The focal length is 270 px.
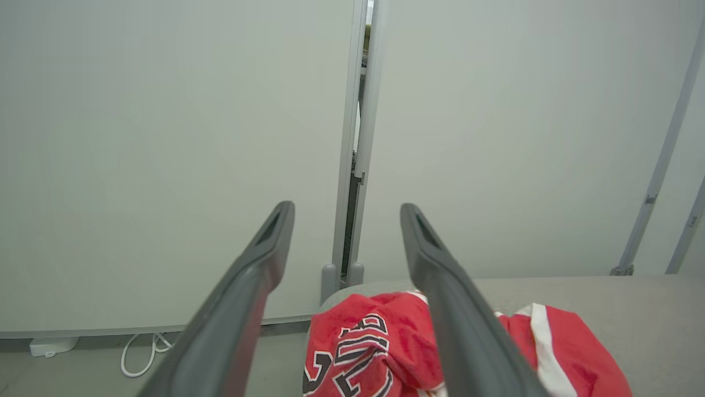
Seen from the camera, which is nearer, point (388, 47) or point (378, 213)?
point (388, 47)

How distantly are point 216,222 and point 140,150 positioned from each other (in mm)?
220

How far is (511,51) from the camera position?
2.244 feet

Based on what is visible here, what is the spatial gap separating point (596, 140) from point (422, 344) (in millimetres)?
989

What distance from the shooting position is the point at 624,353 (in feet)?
1.058

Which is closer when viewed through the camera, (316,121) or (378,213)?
(316,121)

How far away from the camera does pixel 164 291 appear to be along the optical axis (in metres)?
0.660

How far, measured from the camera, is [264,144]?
0.619m

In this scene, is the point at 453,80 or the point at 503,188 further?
the point at 503,188

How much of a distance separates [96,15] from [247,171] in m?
0.402

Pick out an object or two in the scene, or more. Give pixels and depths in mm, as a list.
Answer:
- jersey (365,344): 227 mm

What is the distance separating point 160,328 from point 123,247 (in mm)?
240

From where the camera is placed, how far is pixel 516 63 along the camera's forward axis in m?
0.697

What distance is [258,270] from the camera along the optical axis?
0.075 m

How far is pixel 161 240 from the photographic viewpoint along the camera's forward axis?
2.045 feet

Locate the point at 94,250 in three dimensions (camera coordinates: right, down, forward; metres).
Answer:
(-0.580, 0.122, 0.593)

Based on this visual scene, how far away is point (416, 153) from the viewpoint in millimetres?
712

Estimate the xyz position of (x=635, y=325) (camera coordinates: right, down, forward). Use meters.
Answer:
(0.427, 0.193, 0.374)
